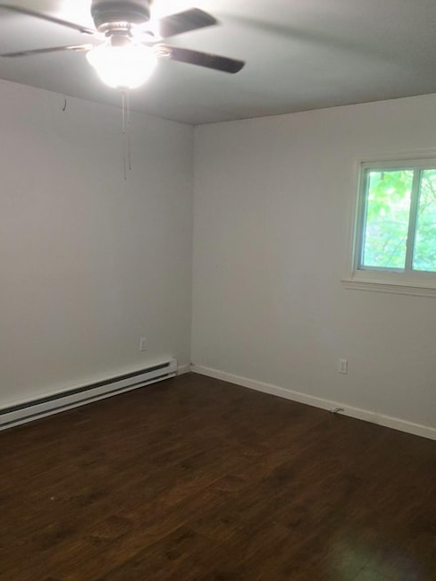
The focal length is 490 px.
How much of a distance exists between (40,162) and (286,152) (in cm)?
195

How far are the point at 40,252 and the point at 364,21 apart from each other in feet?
8.66

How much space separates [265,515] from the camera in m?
2.56

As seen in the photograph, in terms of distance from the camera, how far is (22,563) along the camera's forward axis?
215 cm

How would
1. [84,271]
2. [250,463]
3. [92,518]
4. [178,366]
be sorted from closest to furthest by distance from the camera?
1. [92,518]
2. [250,463]
3. [84,271]
4. [178,366]

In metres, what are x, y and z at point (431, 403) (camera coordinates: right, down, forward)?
(1.57, 0.83, 3.55)

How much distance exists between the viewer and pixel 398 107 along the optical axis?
3553 millimetres

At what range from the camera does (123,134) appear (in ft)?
13.7

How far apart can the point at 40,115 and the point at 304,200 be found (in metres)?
2.11

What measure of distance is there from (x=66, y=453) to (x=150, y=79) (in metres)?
2.45

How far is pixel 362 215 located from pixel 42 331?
2.63 metres

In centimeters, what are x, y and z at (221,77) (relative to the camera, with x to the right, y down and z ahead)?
(2, -128, 305)

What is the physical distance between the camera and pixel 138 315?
4.49 metres

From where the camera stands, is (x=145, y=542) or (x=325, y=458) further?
(x=325, y=458)

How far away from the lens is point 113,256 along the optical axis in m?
4.22

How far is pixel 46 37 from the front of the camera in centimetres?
251

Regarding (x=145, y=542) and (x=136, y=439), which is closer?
(x=145, y=542)

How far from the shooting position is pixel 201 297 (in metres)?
4.92

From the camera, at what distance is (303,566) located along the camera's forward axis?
85.9 inches

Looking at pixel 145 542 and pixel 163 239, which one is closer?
pixel 145 542

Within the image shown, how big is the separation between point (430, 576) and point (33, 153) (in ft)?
11.6

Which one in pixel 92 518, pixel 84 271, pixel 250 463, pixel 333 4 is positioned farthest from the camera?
pixel 84 271

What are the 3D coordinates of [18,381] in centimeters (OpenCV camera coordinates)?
(-150, 69, 365)
